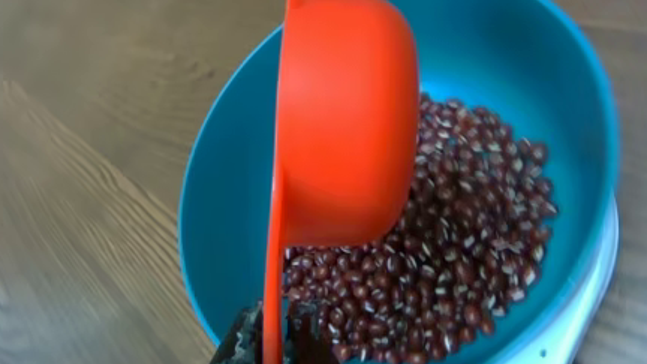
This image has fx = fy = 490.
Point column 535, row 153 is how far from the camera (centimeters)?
Approximately 20.1 cm.
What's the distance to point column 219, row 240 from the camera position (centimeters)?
Approximately 21.7 cm.
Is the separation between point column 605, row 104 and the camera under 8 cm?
No.
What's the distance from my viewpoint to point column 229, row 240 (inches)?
Approximately 8.7 in.
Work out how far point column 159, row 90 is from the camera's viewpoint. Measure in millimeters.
Approximately 448 mm.
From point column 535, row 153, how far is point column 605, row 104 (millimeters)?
Approximately 65 mm.
